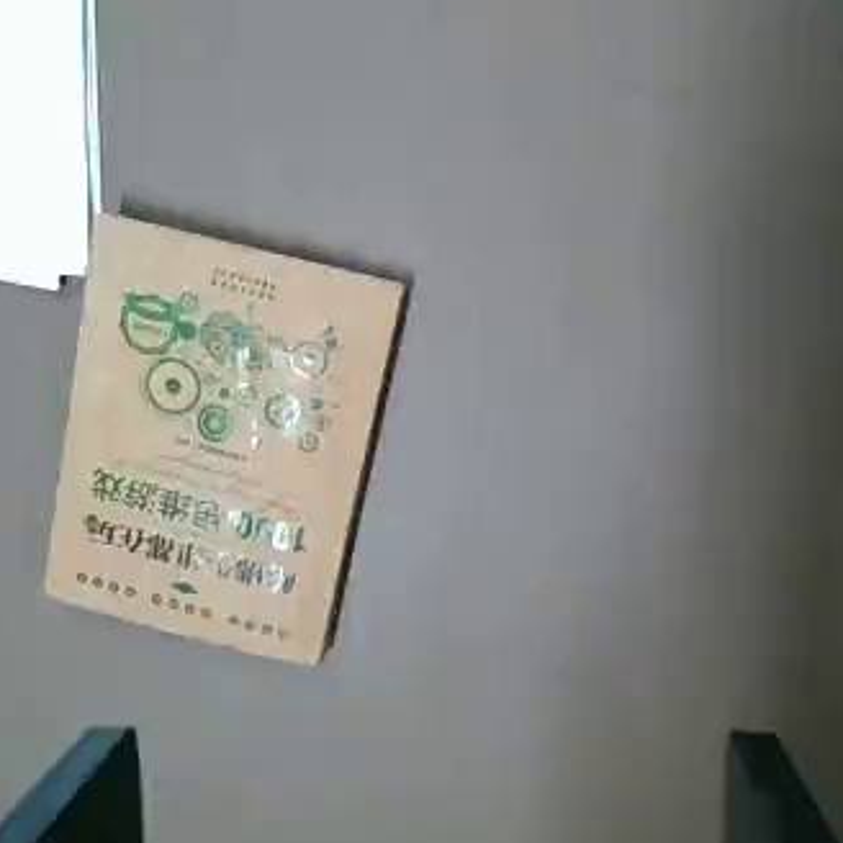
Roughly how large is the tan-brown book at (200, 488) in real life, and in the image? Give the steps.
Real size ≈ 23.0 cm
Edge pixels: (169, 631), (253, 250)
Size in pixels = √((253 - 169)² + (631 - 250)²) = 390 px
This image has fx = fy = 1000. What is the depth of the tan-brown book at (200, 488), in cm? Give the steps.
Depth = focal length × real size / size in pixels = 1000 × 23.0 / 390 = 59.0 cm
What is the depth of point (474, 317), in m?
0.55
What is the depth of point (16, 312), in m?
0.57
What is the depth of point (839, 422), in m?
0.55
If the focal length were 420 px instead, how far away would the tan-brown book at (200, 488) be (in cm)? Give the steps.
Depth = focal length × real size / size in pixels = 420 × 23.0 / 390 = 24.8 cm
